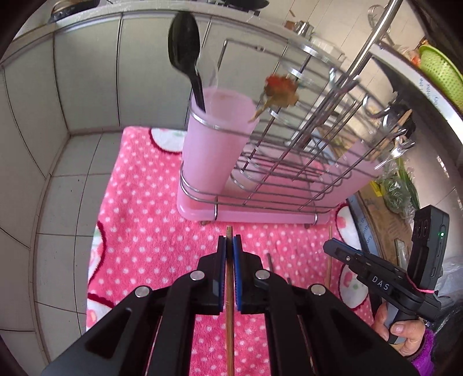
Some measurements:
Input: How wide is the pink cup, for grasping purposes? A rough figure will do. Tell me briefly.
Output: Side to side, the width of the pink cup is about 54 mm.
